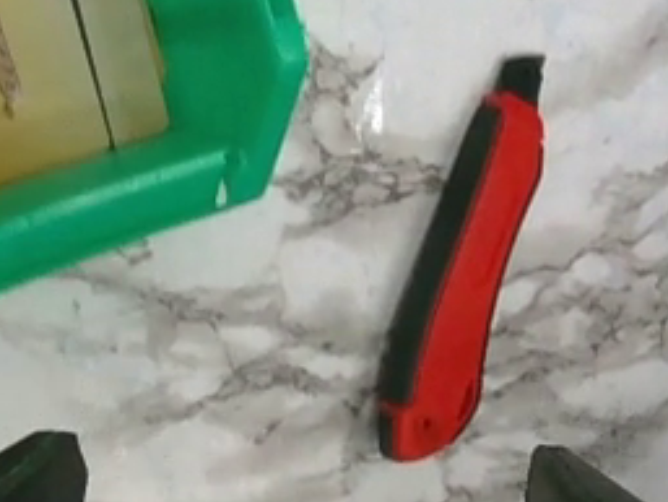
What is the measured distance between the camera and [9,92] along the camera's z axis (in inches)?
11.76

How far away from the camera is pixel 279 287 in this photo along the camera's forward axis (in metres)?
0.363

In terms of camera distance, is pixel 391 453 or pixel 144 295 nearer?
pixel 144 295

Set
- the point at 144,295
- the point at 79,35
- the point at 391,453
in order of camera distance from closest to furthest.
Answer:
the point at 79,35 → the point at 144,295 → the point at 391,453

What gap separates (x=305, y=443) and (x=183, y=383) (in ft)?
0.183

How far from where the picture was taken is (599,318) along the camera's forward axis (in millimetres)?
442

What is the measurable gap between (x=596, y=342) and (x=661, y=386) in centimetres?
5.0

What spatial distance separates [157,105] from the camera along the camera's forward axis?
0.326 metres

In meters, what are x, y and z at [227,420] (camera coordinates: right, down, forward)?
(-0.038, 0.060, 0.359)

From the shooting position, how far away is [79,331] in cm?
32.9

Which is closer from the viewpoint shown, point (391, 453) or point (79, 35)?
point (79, 35)

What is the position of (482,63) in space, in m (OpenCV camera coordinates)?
(0.056, -0.070, 0.394)

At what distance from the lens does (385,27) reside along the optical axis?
37.2cm

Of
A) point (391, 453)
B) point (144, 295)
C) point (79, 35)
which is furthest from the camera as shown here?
point (391, 453)

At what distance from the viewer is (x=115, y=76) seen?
315 mm

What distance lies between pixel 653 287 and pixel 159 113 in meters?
0.244

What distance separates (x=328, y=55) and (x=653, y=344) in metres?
0.208

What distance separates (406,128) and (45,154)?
0.136 metres

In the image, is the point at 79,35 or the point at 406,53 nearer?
the point at 79,35

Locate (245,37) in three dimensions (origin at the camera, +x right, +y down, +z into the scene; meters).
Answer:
(-0.023, -0.056, 0.277)

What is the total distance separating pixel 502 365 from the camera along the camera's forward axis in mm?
418

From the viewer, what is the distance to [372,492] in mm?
394

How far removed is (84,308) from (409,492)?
0.507ft
